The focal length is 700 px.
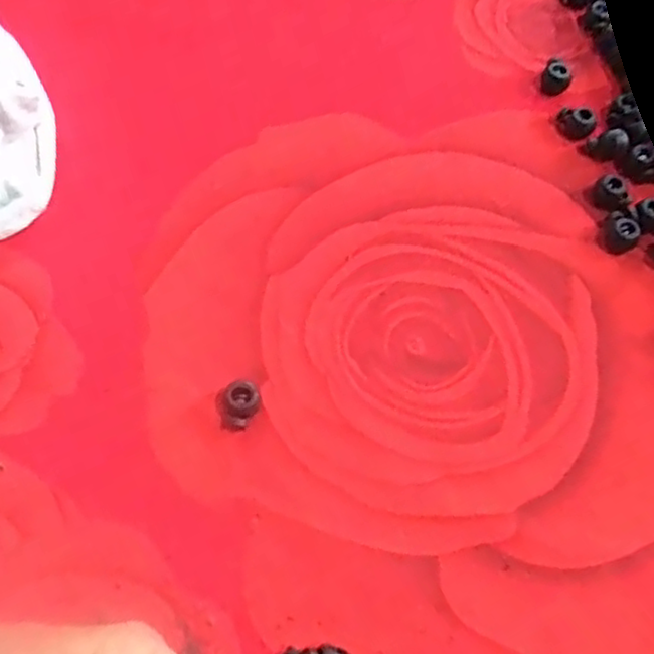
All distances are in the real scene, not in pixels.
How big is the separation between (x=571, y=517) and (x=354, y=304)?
12.7 centimetres

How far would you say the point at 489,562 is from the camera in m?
0.271

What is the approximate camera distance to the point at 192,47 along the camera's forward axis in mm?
379

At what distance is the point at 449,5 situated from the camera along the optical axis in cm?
40.0

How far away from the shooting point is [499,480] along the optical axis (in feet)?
0.939

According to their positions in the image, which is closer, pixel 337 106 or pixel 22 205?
pixel 22 205

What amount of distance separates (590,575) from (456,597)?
0.173ft

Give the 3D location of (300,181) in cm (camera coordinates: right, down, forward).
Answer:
(-1.3, -7.1, 34.2)

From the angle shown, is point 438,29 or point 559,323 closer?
point 559,323

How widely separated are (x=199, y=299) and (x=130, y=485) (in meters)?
0.086

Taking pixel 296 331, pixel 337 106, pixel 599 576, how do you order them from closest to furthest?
1. pixel 599 576
2. pixel 296 331
3. pixel 337 106

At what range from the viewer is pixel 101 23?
385 millimetres

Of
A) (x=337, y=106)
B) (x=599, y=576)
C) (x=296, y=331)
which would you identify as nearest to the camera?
(x=599, y=576)

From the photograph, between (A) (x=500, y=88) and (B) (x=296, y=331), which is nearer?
(B) (x=296, y=331)

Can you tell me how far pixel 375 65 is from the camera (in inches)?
14.74

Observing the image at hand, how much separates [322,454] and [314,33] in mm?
233

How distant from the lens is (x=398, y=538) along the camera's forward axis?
274 mm

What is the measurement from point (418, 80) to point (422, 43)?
0.029 metres

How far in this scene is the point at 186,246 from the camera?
12.72 inches

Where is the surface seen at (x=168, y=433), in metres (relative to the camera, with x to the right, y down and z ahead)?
(-0.064, 0.043, 0.283)

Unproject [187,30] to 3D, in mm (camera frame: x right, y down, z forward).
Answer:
(-77, -163, 384)

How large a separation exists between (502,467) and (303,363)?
0.094 meters

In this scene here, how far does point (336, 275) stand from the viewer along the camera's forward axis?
12.71 inches
